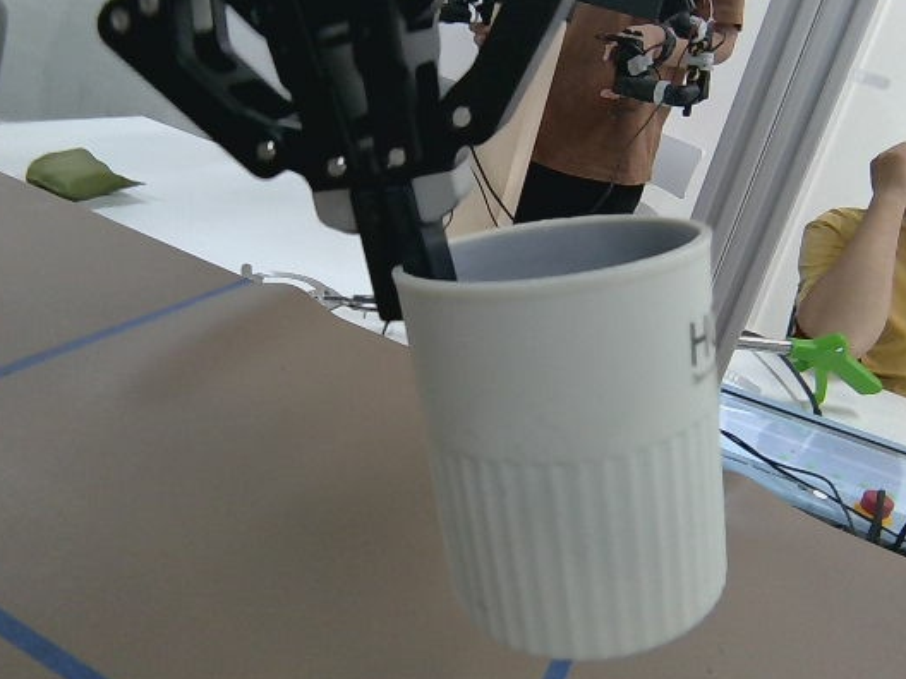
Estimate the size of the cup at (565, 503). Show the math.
Actual size ≈ 12.0 cm
Edges: (550, 222), (574, 657)
Apparent size = sqrt((574 - 550)^2 + (657 - 222)^2) = 436 px
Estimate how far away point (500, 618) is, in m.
0.203
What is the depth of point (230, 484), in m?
0.477
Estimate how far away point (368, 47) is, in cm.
18.4
